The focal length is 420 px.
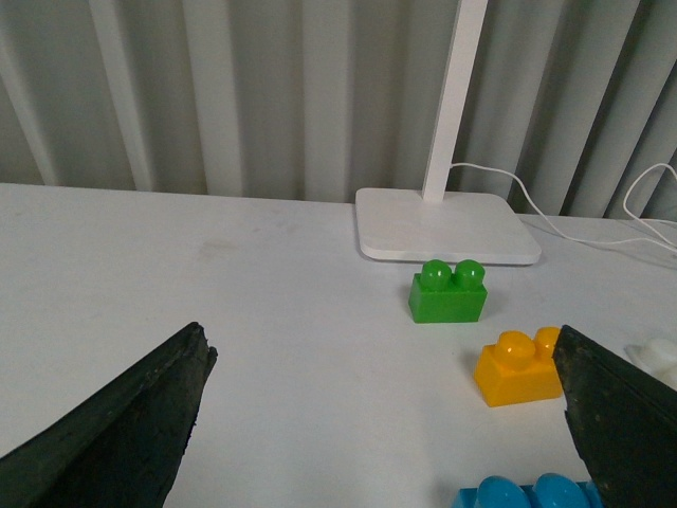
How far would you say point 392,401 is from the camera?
330 millimetres

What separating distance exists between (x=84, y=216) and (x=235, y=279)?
0.26m

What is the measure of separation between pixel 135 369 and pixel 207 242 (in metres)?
0.45

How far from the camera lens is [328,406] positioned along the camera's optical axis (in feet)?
1.06

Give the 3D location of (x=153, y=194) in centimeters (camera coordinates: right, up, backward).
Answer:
(-26.8, 9.6, -61.3)

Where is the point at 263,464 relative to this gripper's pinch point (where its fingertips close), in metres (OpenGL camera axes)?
(-0.060, -0.119, -0.181)

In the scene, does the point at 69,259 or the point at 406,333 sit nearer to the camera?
the point at 406,333

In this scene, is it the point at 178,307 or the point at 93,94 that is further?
the point at 93,94

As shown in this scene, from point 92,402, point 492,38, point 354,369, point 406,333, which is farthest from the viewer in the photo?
point 492,38

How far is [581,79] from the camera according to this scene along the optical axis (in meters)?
0.55

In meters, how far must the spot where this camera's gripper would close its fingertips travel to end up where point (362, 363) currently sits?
0.27

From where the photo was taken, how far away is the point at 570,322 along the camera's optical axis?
421mm

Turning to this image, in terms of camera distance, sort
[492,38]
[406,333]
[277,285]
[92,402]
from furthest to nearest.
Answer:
[492,38] > [277,285] > [406,333] > [92,402]

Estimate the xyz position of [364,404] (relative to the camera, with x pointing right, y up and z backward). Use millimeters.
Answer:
(20, -112, -327)

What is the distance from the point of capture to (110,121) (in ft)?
2.10

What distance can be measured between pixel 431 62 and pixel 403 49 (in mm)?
43

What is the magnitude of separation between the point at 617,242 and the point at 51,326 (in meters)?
0.65

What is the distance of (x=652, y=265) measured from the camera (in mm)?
522

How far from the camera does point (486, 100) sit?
592 mm

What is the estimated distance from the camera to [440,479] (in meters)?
0.28

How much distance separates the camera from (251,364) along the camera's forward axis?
0.36 metres

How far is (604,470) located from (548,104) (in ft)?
2.05

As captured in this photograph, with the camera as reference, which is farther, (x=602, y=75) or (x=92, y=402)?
(x=602, y=75)

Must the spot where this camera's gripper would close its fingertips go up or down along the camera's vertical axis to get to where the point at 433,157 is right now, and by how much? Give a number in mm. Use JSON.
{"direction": "up", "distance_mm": 154}

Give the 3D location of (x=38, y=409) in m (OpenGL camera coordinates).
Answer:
(-0.222, -0.111, -0.311)

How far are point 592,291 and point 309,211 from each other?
1.198ft

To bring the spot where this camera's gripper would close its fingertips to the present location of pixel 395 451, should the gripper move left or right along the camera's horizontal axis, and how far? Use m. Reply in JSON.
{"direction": "right", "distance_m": 0.030}
